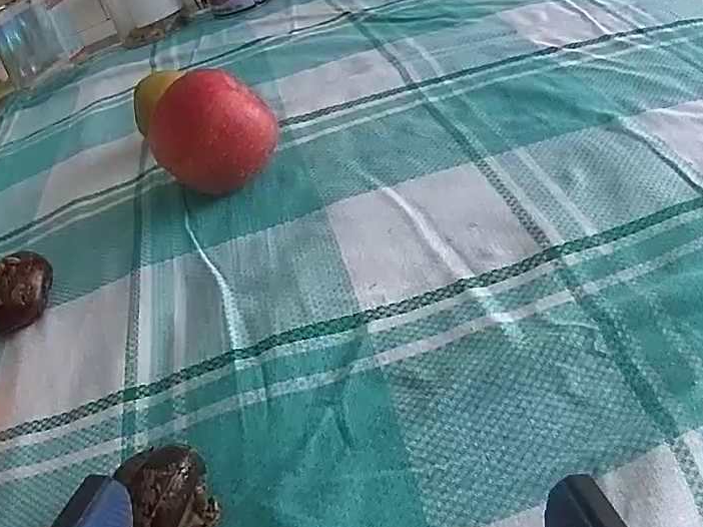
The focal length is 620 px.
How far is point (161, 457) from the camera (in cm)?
17.8
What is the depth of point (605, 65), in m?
0.33
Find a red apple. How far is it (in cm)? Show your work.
Pixel: (211, 132)
Edges: (169, 173), (251, 91)
Size in pixels = √((251 − 169)² + (173 − 91)²) = 116 px
Actual size ≈ 5.8 cm
Distance = focal length × actual size ÷ size in pixels = 620 × 5.8 ÷ 116 = 31.0 cm
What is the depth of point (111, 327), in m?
0.27
